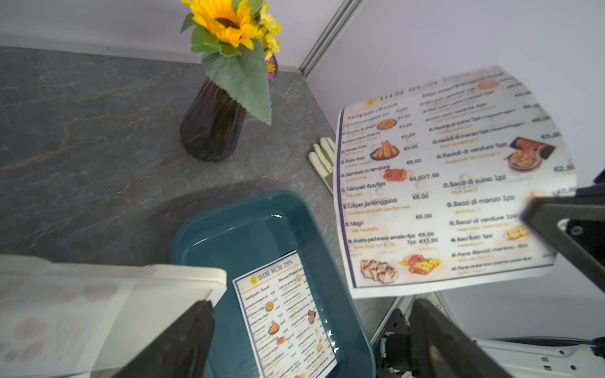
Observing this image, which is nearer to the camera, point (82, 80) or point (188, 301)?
point (188, 301)

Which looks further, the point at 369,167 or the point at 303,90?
the point at 303,90

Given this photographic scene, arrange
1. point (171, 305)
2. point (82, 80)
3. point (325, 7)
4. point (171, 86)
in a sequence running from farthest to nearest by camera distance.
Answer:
1. point (325, 7)
2. point (171, 86)
3. point (82, 80)
4. point (171, 305)

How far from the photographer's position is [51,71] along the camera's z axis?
1.179 feet

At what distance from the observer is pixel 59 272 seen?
137 mm

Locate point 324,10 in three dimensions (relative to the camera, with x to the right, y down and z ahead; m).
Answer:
(0.063, -0.483, 0.644)

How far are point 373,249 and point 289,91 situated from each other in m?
0.641

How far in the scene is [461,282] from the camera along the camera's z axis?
0.138 metres

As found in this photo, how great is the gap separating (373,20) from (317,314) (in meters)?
0.737

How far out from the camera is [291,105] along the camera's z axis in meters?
0.680

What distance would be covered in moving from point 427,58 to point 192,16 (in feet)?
1.882

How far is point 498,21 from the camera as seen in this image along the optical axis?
1.581 feet

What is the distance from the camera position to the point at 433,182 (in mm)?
142

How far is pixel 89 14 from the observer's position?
0.385 m

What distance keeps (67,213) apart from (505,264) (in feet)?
1.516

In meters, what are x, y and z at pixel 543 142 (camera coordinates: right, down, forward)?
(0.137, -0.025, 0.125)

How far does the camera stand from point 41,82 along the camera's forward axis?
1.135ft

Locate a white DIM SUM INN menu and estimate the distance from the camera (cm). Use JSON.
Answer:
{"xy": [435, 181], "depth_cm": 14.1}
